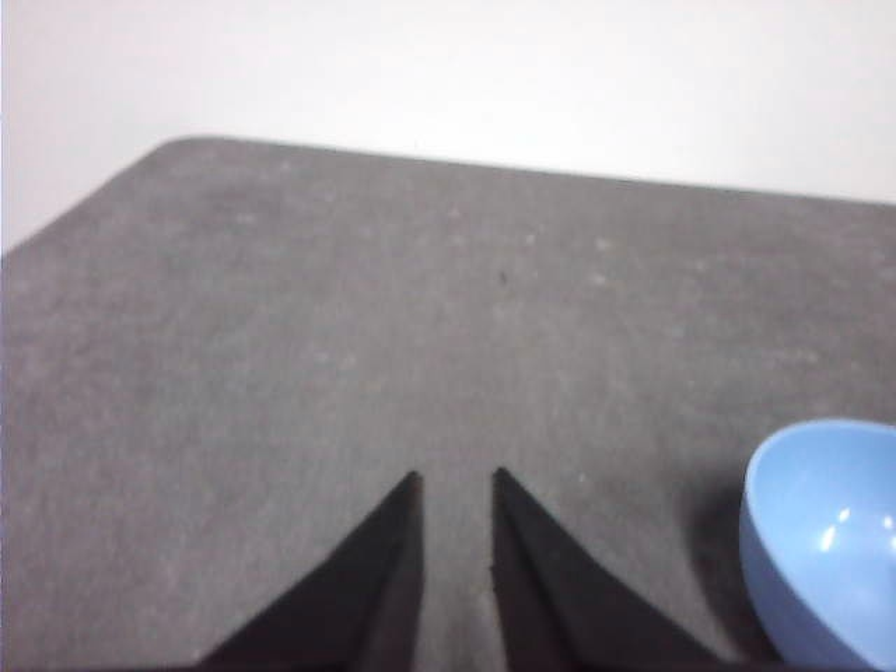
From the fingertips, how far forward (along the gripper axis) is the blue bowl @ column 835, row 539? Reply in plain English.
Answer: 11.9 cm more.
Does the blue bowl @ column 835, row 539 lie left or right of the jaws? Reply in plain English.
Answer: Right for the blue bowl @ column 835, row 539.
